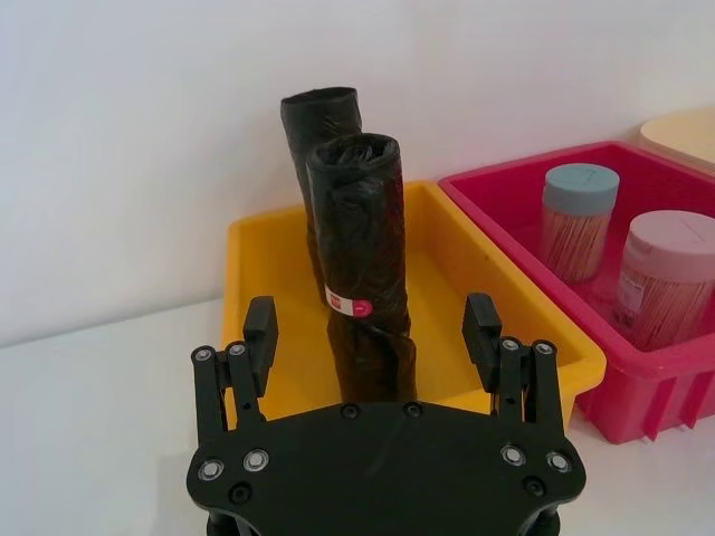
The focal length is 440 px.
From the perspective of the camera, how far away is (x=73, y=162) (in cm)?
32.1

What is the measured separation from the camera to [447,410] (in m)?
0.12

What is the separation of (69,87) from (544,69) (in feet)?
1.26

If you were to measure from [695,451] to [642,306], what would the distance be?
0.276 ft

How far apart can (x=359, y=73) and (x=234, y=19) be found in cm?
10.0

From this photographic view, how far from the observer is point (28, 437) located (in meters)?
0.30

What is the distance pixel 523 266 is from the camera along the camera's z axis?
0.27 metres

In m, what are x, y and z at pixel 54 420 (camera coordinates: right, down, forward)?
(-0.214, 0.112, 0.306)

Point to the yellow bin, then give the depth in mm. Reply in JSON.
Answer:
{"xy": [251, 245], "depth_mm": 370}

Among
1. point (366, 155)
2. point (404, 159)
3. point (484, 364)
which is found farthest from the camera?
point (404, 159)

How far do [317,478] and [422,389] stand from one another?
195 millimetres

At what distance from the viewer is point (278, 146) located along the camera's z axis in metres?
0.36

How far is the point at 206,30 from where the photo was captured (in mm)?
308

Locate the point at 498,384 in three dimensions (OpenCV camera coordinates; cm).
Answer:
(4.5, 4.0, 14.3)

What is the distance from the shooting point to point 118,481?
0.26 metres

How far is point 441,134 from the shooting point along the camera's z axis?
0.40 metres

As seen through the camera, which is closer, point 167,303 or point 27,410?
point 27,410
